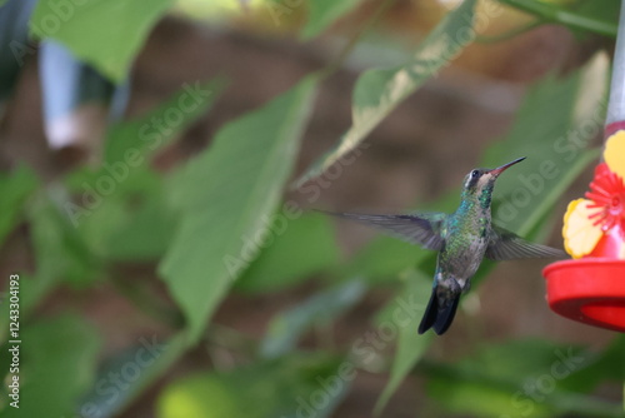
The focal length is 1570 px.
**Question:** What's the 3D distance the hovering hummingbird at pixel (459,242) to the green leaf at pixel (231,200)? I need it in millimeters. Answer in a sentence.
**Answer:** In the real scene, the hovering hummingbird at pixel (459,242) and the green leaf at pixel (231,200) are separated by 206 mm, point to point.

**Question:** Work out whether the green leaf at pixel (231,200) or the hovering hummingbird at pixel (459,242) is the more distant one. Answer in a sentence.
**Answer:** Between the green leaf at pixel (231,200) and the hovering hummingbird at pixel (459,242), the one lying at greater depth is the green leaf.

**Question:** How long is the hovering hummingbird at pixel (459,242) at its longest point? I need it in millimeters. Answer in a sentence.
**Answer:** Along its longest axis, the hovering hummingbird at pixel (459,242) measures 89 mm.

